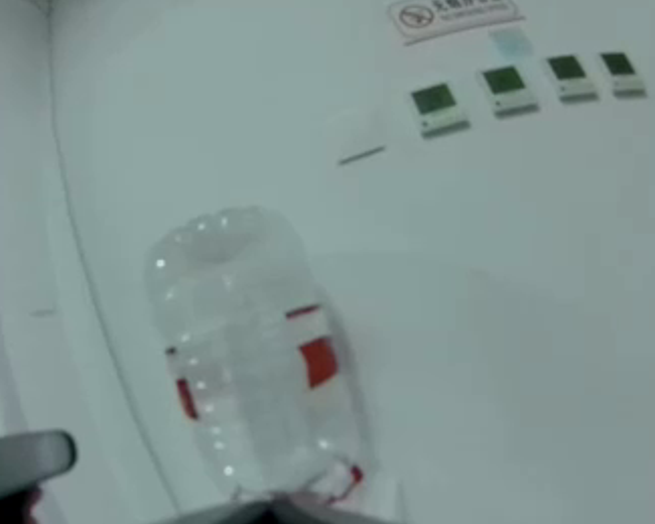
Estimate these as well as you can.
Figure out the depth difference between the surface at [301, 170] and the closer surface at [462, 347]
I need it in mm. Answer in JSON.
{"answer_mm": 107}

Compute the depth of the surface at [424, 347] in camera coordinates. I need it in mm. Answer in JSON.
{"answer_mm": 501}

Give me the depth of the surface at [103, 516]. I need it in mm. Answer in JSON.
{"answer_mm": 545}

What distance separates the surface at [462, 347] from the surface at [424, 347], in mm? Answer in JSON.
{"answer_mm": 63}

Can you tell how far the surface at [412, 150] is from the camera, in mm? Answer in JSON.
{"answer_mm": 544}

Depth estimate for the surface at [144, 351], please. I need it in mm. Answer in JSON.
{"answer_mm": 646}

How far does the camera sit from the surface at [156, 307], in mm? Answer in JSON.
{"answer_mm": 359}

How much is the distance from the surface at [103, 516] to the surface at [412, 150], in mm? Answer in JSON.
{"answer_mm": 1253}

